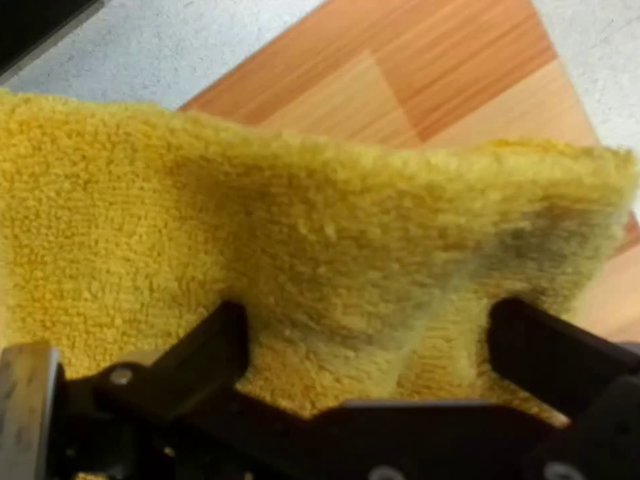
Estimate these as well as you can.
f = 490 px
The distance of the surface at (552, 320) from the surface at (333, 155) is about 68 millimeters.
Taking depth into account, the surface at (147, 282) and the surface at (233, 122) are 53 millimeters apart.
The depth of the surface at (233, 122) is 141 millimeters.
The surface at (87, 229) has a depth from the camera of 136 millimeters.
